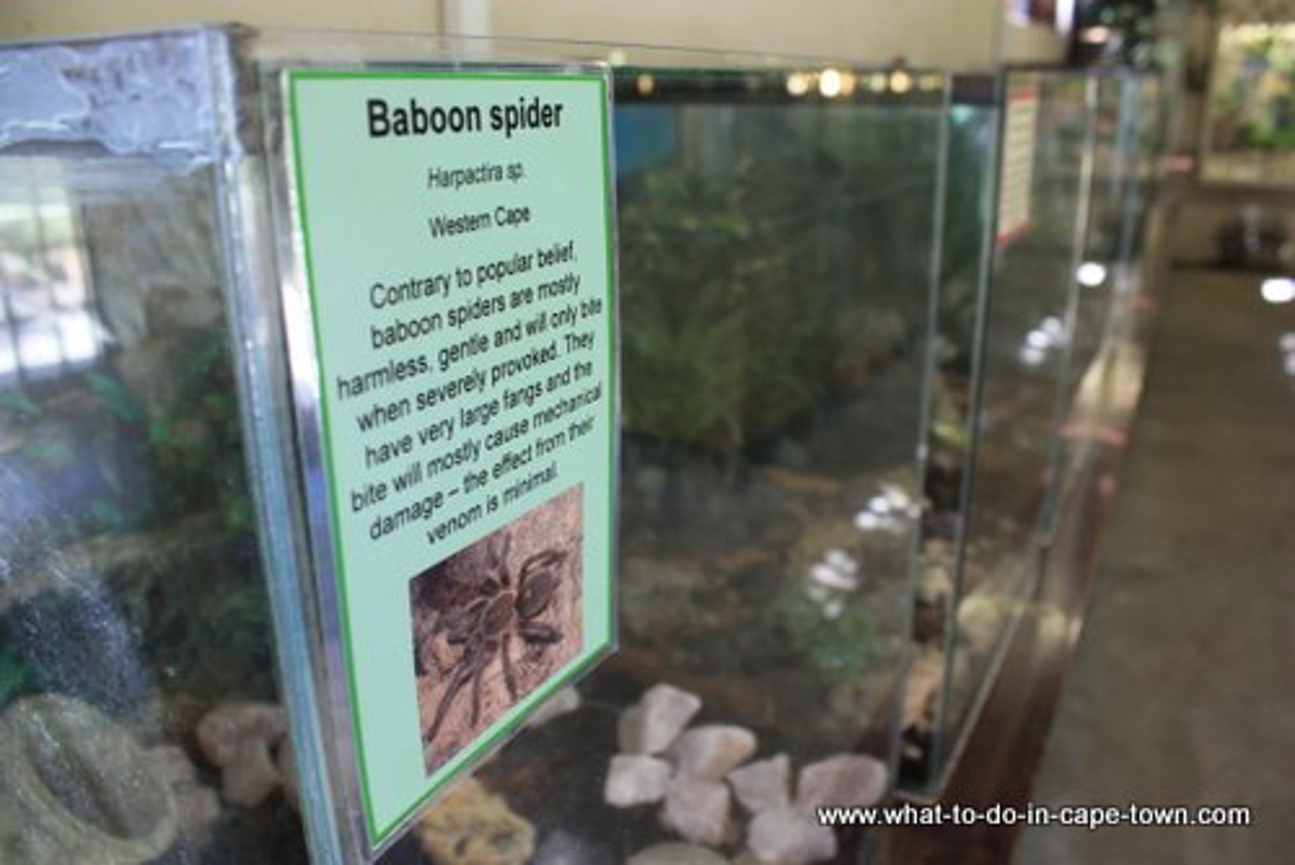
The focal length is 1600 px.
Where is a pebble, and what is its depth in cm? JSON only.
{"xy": [843, 783], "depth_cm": 89.5}
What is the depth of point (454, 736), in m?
0.549
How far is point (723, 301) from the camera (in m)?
1.158
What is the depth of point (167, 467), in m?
0.558
